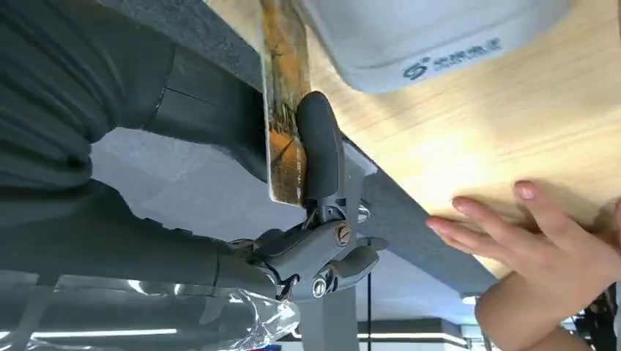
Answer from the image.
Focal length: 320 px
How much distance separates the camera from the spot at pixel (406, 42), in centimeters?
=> It's about 12.4 centimeters away.
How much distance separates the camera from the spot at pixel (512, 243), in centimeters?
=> It's about 27.2 centimeters away.
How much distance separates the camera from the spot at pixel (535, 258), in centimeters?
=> It's about 27.4 centimeters away.
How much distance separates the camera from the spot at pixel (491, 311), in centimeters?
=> It's about 37.1 centimeters away.
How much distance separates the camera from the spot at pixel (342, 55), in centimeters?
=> It's about 13.3 centimeters away.
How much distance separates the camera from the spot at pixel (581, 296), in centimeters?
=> It's about 28.7 centimeters away.
